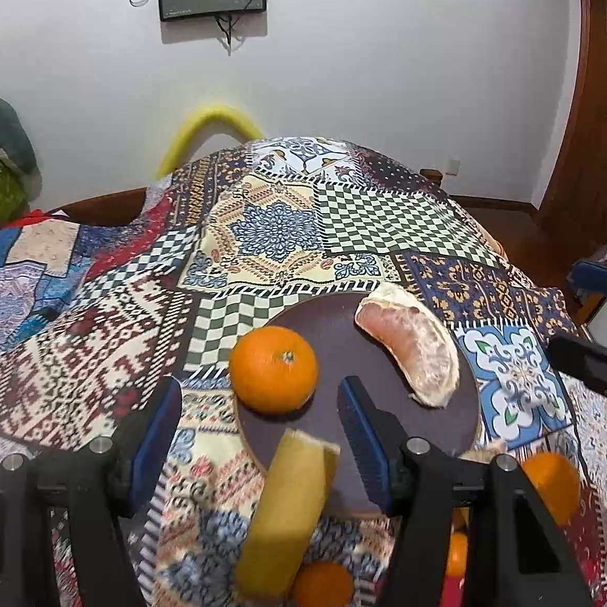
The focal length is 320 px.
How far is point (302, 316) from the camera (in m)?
0.273
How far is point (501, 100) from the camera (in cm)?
108.2
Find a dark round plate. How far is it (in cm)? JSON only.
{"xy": [322, 319], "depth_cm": 27.6}
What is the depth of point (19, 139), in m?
0.952
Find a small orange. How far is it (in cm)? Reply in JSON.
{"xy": [273, 366], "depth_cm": 20.2}
